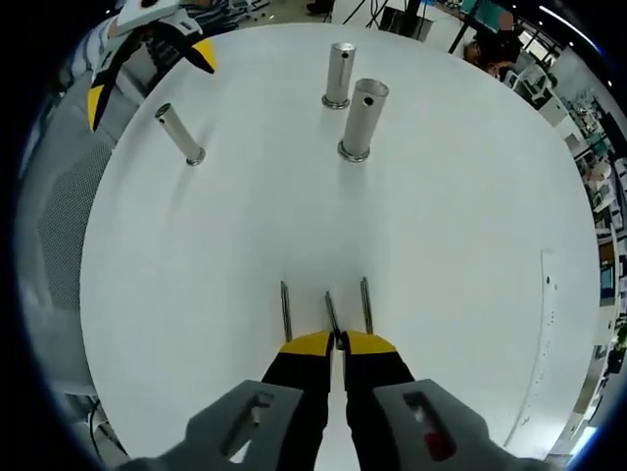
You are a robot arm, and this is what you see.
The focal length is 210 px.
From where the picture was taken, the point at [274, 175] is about 14 centimeters away.
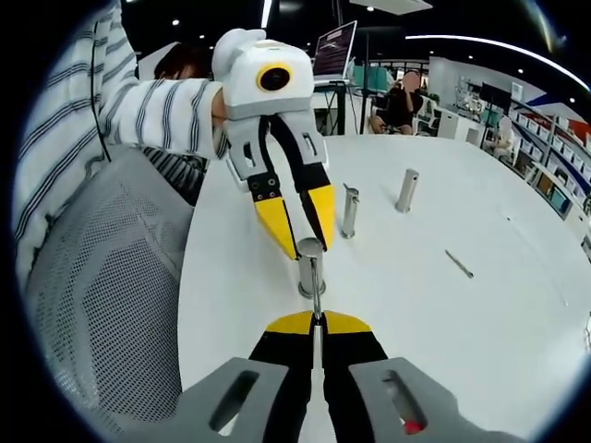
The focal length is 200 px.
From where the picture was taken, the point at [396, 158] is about 43 centimeters away.
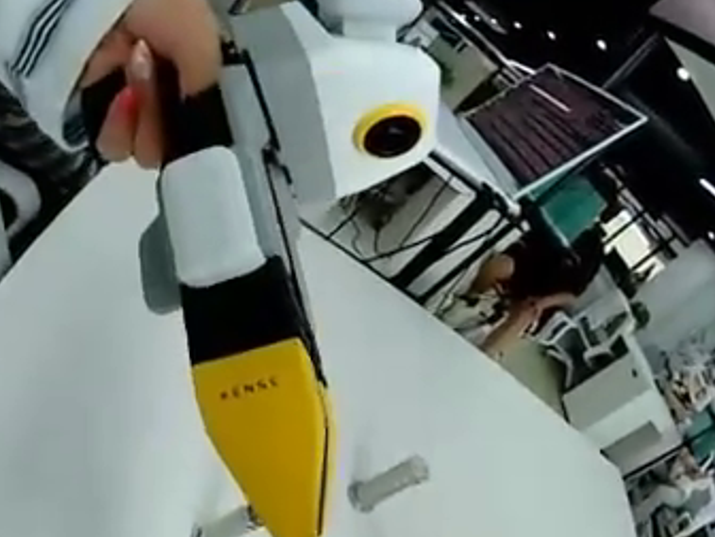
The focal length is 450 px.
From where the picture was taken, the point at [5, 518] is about 14 centimeters away.
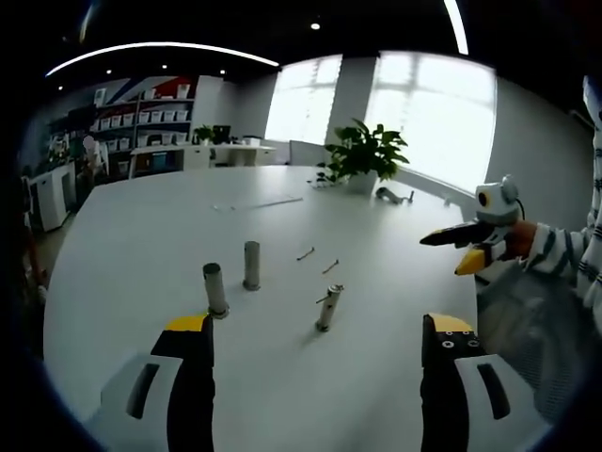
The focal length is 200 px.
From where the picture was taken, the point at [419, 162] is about 221 centimeters away.
